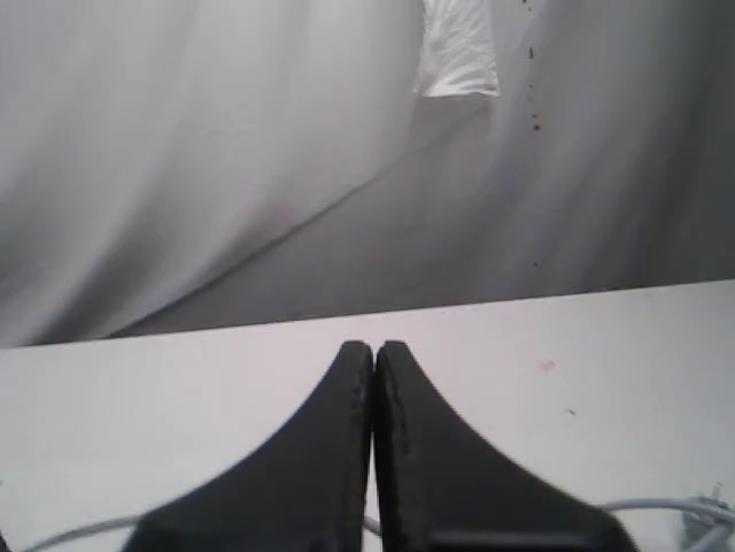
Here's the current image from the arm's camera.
the camera and pixel 504,247 less than 40 cm apart?
A) Yes
B) No
Answer: B
In this picture, how far from the camera is pixel 264,71?
A) 283 cm
B) 524 cm
C) 153 cm
D) 83 cm
Answer: D
In three-dimensional space, how far apart are pixel 504,247 and pixel 626,105?
A) 28 cm
B) 14 cm
C) 20 cm
Answer: A
Distance of pixel 626,105 from the lens?
A) 233 cm
B) 81 cm
C) 137 cm
D) 47 cm
Answer: B
Find how much deeper pixel 467,98 is than pixel 531,306 in this image.
A) 13 cm
B) 4 cm
C) 7 cm
Answer: A
Guess how far pixel 559,83 is from the lens.
A) 150 cm
B) 80 cm
Answer: B
